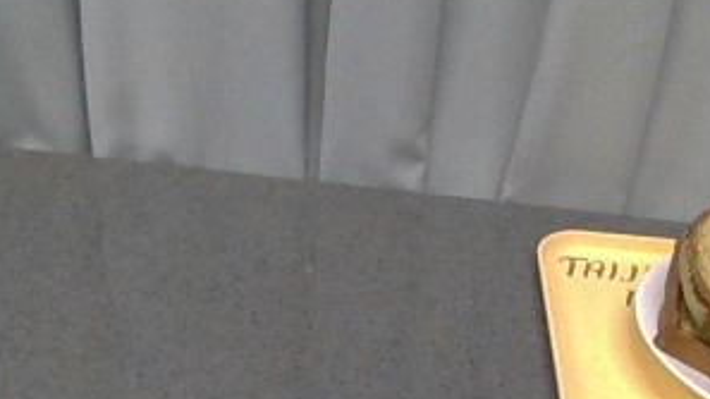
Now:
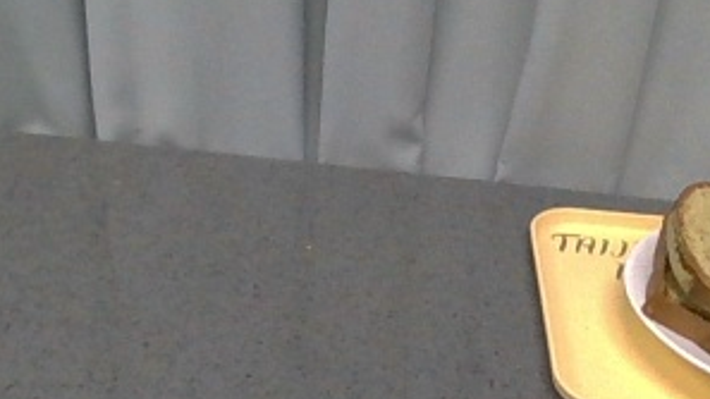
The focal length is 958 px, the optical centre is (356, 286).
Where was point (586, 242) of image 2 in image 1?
[595, 266]
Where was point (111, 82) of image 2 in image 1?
[107, 97]
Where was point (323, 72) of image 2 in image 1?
[325, 89]
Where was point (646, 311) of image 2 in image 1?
[658, 343]
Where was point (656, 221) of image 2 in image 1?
[667, 244]
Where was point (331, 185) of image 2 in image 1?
[332, 204]
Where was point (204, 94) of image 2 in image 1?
[202, 110]
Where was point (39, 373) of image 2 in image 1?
out of view
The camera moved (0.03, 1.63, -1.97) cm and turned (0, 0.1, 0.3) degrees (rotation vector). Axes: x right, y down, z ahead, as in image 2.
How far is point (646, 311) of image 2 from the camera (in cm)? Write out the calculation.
In image 1: (658, 343)
Lens distortion: small
Without the rotation = (658, 343) rotated by (0, -0.1, -0.3) degrees = (656, 341)
Shift in y = 341 - 311 = 30 px
Pixels from centre = 341 - 286 = 55 px
Depth = (focal length * move down - pixels from centre * move ahead) / shift = (958 * 1.63 - 55 * (-1.97)) / 30 = (1561.54 - (-108.35)) / 30 = 1669.89 / 30 = 55.7 cm
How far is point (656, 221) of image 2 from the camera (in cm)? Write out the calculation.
In image 1: (667, 244)
Lens distortion: small
Without the rotation = (667, 244) rotated by (0, -0.1, -0.3) degrees = (665, 242)
Shift in y = 242 - 221 = 21 px
Pixels from centre = 242 - 286 = -44 px
Depth = (focal length * move down - pixels from centre * move ahead) / shift = (958 * 1.63 - (-44) * (-1.97)) / 21 = (1561.54 - 86.68) / 21 = 1474.86 / 21 = 70.2 cm
